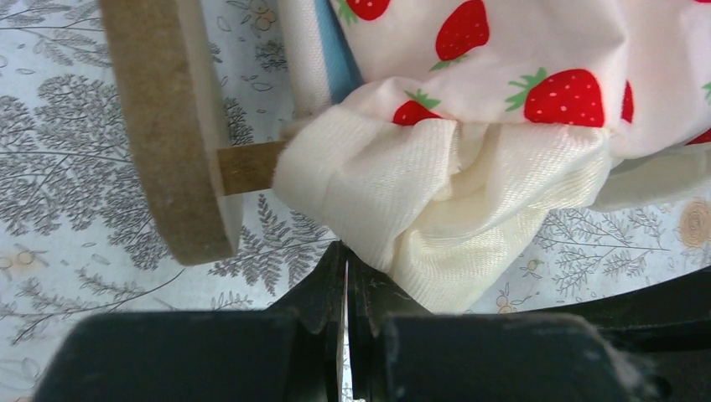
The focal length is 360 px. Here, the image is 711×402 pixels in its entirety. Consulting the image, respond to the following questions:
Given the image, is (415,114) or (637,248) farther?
(637,248)

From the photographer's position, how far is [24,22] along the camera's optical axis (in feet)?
0.575

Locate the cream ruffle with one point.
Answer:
[437,202]

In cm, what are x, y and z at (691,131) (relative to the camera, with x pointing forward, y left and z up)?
(11.5, -10.8, 2.4)

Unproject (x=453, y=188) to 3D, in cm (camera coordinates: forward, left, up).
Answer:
(9.1, -2.4, 0.4)

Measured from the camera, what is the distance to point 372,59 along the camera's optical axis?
11.0cm

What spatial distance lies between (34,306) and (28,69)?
120 millimetres

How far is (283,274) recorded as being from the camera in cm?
22.0

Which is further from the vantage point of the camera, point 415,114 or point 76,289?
point 76,289

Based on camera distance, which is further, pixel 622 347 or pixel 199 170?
pixel 622 347

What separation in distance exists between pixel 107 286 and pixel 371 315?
0.184 meters

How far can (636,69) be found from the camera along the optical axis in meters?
0.108

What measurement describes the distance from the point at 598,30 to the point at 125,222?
0.218 metres

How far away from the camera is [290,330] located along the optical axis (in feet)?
0.112

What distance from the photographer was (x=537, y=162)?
0.268 feet

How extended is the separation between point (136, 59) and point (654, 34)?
133mm

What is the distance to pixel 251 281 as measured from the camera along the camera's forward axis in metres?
0.215

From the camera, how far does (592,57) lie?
0.080 metres
